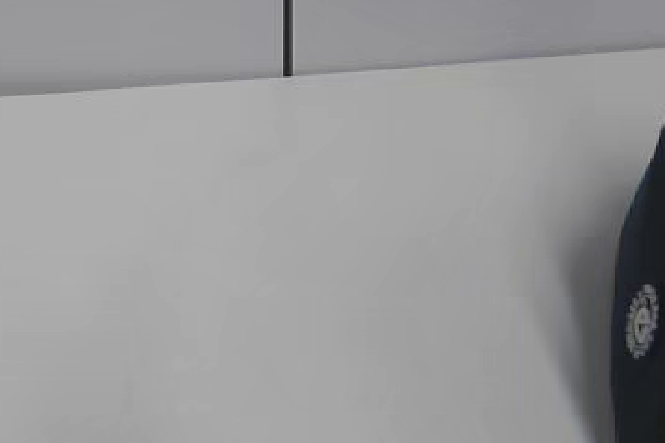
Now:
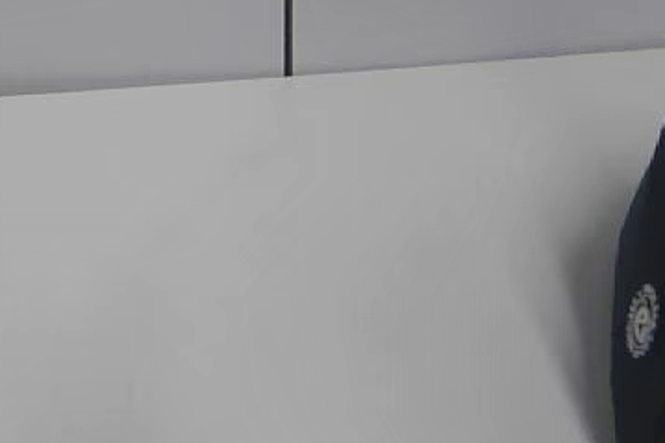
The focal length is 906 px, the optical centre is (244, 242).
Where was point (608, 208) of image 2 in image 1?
[608, 209]
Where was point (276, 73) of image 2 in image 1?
[277, 73]
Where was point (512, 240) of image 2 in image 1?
[511, 240]
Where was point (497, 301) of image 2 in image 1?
[497, 301]
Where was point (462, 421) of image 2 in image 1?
[461, 422]
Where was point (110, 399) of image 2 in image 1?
[109, 399]
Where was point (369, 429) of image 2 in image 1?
[368, 429]
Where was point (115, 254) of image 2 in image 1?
[115, 255]
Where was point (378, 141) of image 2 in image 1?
[378, 142]
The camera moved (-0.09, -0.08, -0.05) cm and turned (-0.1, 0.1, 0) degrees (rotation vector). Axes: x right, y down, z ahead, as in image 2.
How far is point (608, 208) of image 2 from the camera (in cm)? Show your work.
Match in image 1: (608, 209)
Lens distortion: small
Corrected for the turn = (608, 209) rotated by (0.1, -0.1, 0) degrees = (606, 207)
Parallax in x = 606 - 608 = -2 px, too small to triangulate
Estimated depth ~ 55.4 cm
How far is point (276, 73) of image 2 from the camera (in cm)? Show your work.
Match in image 1: (277, 73)
Lens distortion: small
Corrected for the turn = (277, 73) rotated by (0.1, -0.1, 0) degrees = (275, 71)
Parallax in y = 71 - 73 = -2 px, too small to triangulate
Estimated depth ~ 70.9 cm
